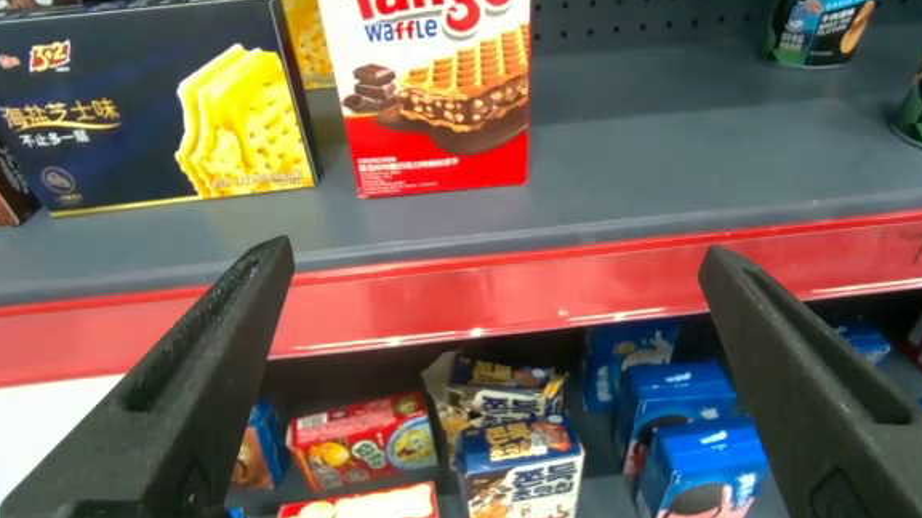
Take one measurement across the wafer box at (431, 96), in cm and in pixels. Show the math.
Real size ≈ 9.6 cm
Edges: (338, 96), (530, 96)
Size in pixels = 530 - 338 = 192 px
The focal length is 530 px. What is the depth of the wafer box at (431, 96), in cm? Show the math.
Distance = focal length * real size / size in pixels = 530 * 9.6 / 192 = 26.5 cm
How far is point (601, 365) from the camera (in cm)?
60.1
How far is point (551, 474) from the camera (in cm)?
45.5
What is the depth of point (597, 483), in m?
0.57
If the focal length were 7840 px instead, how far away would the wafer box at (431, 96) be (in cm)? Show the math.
Distance = focal length * real size / size in pixels = 7840 * 9.6 / 192 = 392.0 cm
